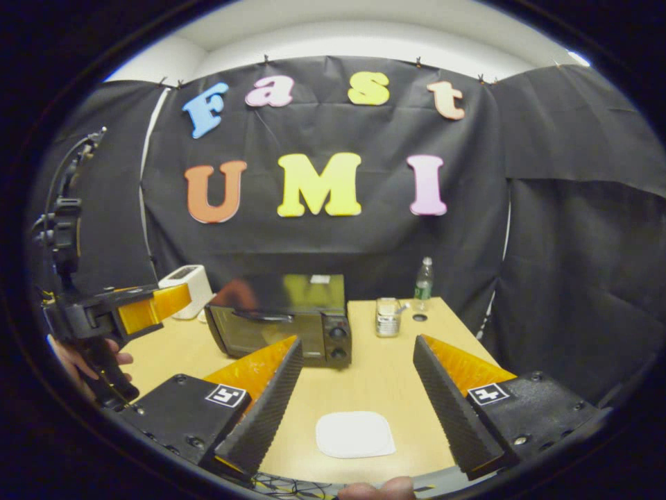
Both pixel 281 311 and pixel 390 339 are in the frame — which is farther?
pixel 390 339

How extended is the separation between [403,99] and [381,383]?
1287 mm

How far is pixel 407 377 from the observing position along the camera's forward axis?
1.417 ft

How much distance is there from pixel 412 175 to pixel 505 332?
102.3cm

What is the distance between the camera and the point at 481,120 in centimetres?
81.1

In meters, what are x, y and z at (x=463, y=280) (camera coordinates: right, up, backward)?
(0.648, -0.175, -0.974)

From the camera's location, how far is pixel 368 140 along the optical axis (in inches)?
34.62

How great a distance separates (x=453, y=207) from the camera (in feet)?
2.994

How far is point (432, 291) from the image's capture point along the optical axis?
38.99 inches

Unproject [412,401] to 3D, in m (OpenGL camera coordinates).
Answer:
(0.159, -0.369, -0.349)

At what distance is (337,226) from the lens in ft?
3.114

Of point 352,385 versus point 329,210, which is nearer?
point 352,385

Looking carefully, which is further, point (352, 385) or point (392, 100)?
point (392, 100)

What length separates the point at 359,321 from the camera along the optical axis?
71.6 centimetres

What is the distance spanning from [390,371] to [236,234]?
2.753ft

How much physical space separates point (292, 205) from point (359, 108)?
611 mm

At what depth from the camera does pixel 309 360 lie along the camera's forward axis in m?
0.490

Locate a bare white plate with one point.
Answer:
(354, 435)
